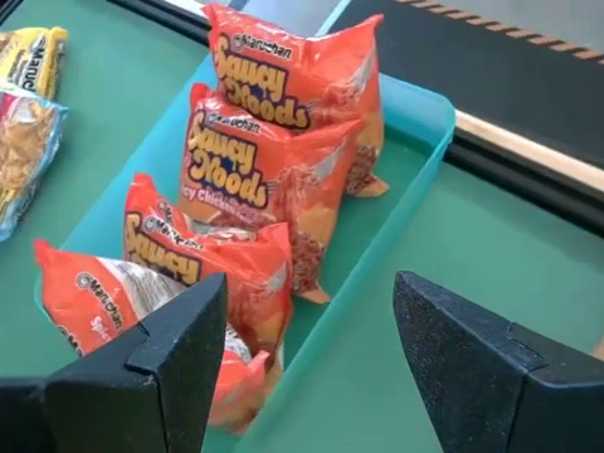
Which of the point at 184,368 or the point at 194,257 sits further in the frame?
the point at 194,257

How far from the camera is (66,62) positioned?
44.9cm

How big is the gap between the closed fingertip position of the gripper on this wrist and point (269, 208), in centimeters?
16.2

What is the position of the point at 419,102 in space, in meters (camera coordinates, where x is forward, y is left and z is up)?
(0.258, -0.073, 0.077)

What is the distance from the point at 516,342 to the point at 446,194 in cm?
23.8

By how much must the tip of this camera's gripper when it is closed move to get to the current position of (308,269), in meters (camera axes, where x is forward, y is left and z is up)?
(0.167, 0.001, -0.011)

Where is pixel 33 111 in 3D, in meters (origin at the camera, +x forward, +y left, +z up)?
(0.376, 0.257, 0.110)

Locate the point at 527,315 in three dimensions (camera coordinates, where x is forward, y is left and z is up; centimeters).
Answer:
(25.6, -13.8, -5.4)

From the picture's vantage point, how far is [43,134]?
1.228ft

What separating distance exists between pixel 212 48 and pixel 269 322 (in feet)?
0.65

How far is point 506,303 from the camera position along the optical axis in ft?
0.86

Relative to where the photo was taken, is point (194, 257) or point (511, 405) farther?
point (194, 257)

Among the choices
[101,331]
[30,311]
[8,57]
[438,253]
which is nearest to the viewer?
[101,331]

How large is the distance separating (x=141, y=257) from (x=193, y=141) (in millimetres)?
93

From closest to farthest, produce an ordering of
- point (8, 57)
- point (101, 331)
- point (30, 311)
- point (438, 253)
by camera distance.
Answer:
point (101, 331)
point (438, 253)
point (30, 311)
point (8, 57)

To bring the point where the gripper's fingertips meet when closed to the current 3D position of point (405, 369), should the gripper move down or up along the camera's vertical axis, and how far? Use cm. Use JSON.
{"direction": "down", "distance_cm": 7.3}

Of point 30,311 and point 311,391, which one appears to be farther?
point 30,311

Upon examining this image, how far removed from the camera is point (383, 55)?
0.34m

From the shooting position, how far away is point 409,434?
250 mm

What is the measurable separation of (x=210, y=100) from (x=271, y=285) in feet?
0.48

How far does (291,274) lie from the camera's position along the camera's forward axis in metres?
0.24

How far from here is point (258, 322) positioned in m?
0.25

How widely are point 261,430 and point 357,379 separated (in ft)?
0.24

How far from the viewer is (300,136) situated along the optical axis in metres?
0.25

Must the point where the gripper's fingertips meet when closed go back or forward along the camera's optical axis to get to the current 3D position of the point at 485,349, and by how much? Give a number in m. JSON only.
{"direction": "back", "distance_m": 0.041}

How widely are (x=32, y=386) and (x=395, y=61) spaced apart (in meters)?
0.35

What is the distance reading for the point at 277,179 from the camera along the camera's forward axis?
25.8 centimetres
